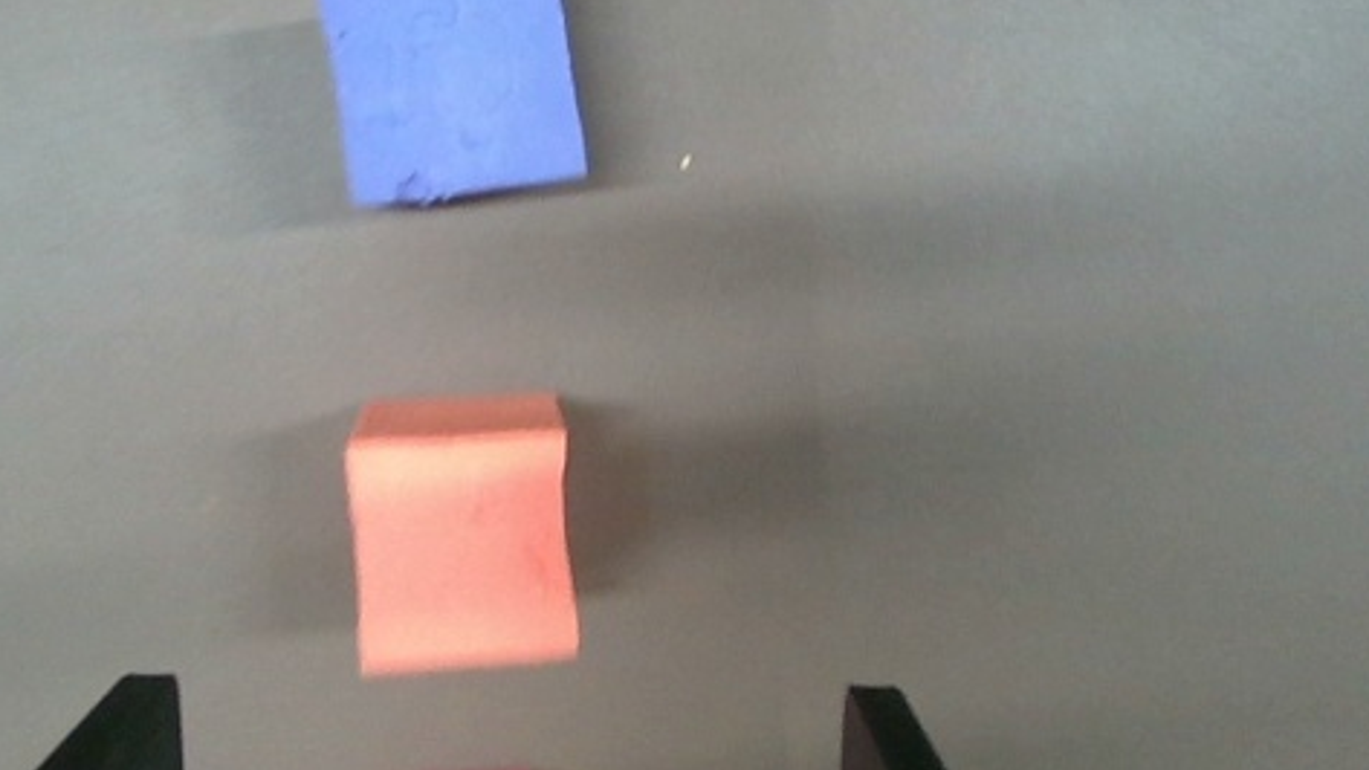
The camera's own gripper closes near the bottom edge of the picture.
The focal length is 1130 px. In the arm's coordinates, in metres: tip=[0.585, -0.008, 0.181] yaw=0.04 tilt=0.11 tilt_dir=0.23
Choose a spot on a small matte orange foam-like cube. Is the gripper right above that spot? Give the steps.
Small matte orange foam-like cube: pixel (455, 479)
Spot straight below the gripper: (493, 524)
Gap right in the image ≈ -0.010 m
Gap up in the image ≈ 0.012 m
Image right, in the arm's axes = (cos(yaw), sin(yaw)) = (cos(0.04), sin(0.04)) = (0.999, 0.040)
Image up, in the arm's axes = (-sin(yaw), cos(yaw)) = (-0.040, 0.999)
Move = gap right · image right + gap up · image up = -0.010 · (0.999, 0.040) + 0.012 · (-0.040, 0.999) = (-0.010, 0.012) m
Goal = tip + move = (0.585, -0.008) + (-0.010, 0.012) = (0.575, 0.004) m
Length of the move = √((-0.010)² + 0.012²) = 0.016 m
Lined up (within 0.02 m)? 0.016 < 0.02, so yes
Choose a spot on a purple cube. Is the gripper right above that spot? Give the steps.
Purple cube: pixel (450, 50)
Spot straight below the gripper: (493, 524)
Gap right in the image ≈ -0.008 m
Gap up in the image ≈ 0.123 m
Image right, in the arm's axes = (cos(yaw), sin(yaw)) = (cos(0.04), sin(0.04)) = (0.999, 0.040)
Image up, in the arm's axes = (-sin(yaw), cos(yaw)) = (-0.040, 0.999)
Move = gap right · image right + gap up · image up = -0.008 · (0.999, 0.040) + 0.123 · (-0.040, 0.999) = (-0.013, 0.123) m
Goal = tip + move = (0.585, -0.008) + (-0.013, 0.123) = (0.572, 0.115) m
Length of the move = √((-0.013)² + 0.123²) = 0.124 m
Lined up (within 0.02 m)? 0.124 ≥ 0.02, so no
